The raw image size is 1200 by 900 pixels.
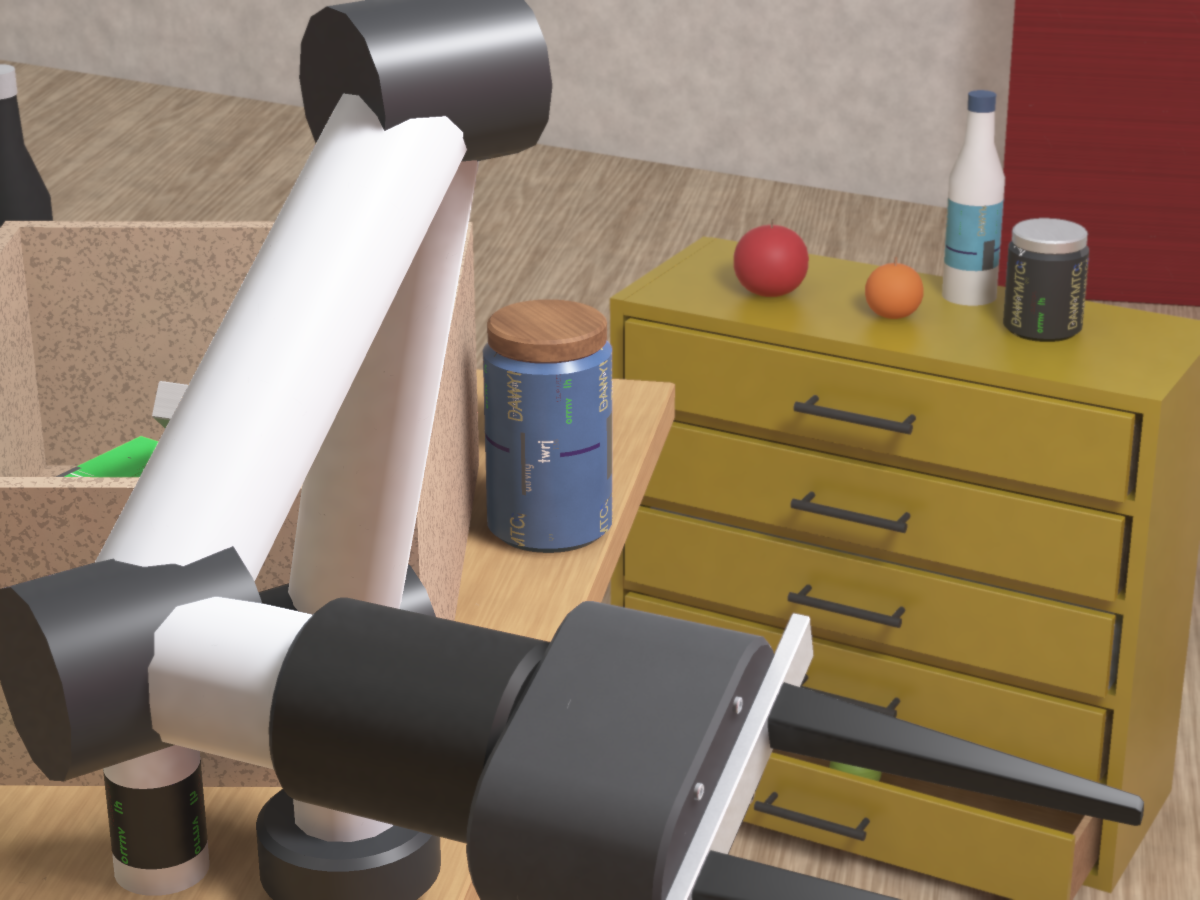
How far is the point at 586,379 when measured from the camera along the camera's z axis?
4.598 ft

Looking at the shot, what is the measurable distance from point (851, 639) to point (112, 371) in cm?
126.9

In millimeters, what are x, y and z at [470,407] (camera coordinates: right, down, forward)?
(-82, -27, 1488)

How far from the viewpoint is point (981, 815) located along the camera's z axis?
8.259ft

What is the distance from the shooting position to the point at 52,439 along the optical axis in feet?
5.097

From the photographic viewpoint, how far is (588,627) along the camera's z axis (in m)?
0.724

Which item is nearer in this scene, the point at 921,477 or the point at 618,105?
the point at 921,477

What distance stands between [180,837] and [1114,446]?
1457mm

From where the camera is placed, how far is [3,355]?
1.457 meters

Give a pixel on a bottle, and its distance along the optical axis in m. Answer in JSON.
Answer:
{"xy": [158, 821], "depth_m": 1.102}

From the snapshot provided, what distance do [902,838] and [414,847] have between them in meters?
1.557

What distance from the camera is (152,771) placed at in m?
1.091

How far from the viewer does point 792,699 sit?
721 mm

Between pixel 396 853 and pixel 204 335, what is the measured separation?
0.529 metres

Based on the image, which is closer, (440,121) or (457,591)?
(440,121)

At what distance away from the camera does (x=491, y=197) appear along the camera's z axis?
4.815 metres

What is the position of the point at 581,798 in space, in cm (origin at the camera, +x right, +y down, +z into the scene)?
(-0.5, 10.1, 67.7)

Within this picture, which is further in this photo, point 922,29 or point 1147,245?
point 922,29
